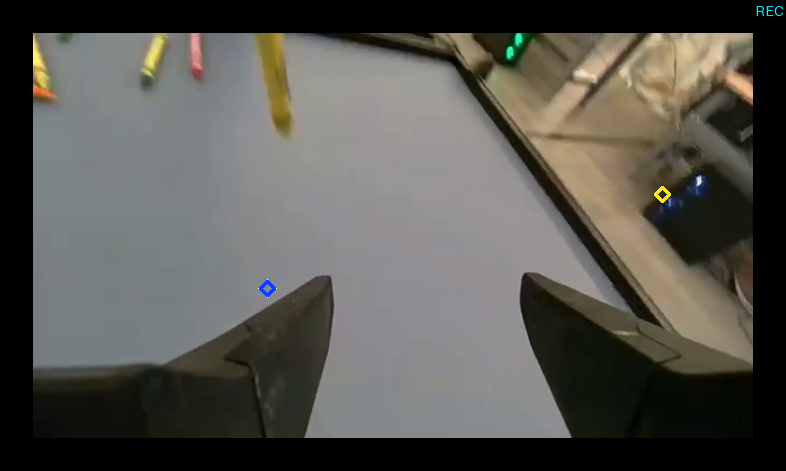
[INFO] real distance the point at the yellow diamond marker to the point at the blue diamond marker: 3.1 meters
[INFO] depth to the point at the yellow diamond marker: 2.5 meters
